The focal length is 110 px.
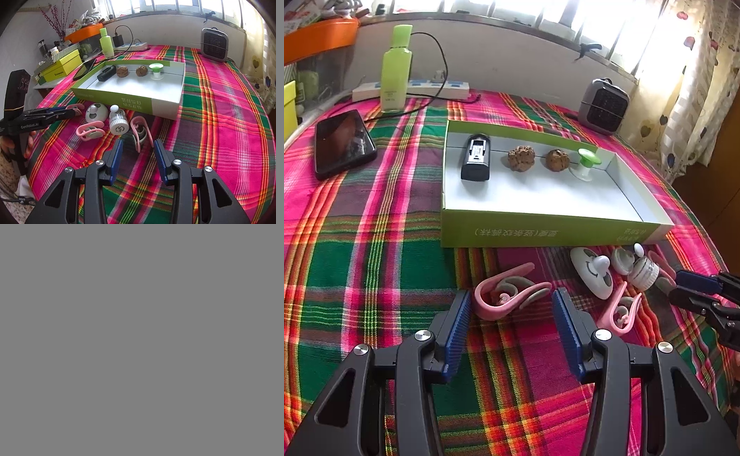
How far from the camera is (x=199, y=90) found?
0.190 m

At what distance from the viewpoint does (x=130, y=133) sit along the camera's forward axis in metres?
0.154

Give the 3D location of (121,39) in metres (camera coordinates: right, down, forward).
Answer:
(-0.083, -0.422, 0.468)

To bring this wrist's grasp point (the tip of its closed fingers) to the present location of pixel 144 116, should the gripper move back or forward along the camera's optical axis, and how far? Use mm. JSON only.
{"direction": "forward", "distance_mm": 41}

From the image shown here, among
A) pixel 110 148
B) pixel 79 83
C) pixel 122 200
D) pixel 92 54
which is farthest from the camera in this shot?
pixel 92 54

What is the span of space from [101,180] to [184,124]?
13.3 cm

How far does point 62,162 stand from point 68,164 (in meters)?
0.017

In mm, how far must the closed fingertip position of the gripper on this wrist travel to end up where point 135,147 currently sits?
12

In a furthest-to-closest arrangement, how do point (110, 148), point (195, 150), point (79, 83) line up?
point (79, 83) > point (110, 148) > point (195, 150)

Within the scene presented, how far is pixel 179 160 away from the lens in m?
0.078

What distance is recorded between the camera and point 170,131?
14.6cm

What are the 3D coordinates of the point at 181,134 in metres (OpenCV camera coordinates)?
(0.062, 0.027, 0.139)

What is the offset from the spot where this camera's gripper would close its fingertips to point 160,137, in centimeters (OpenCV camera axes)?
(3.1, -0.6, 1.4)

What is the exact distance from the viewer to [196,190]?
87mm

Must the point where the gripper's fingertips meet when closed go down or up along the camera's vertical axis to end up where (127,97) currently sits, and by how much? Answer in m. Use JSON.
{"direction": "up", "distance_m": 0.065}

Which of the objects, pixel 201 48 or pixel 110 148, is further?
pixel 201 48

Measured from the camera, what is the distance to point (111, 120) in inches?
5.78

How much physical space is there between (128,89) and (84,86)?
130 mm

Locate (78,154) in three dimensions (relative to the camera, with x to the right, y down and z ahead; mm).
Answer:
(-94, 61, 143)

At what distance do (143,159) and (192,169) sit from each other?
0.223 ft

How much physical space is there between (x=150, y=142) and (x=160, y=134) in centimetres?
1.9

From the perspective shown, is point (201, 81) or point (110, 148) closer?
point (110, 148)

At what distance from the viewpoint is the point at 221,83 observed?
0.199 meters

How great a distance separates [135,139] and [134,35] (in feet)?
2.275

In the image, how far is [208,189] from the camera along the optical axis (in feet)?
0.143

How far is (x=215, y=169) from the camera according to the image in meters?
0.095

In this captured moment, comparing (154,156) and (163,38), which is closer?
(154,156)
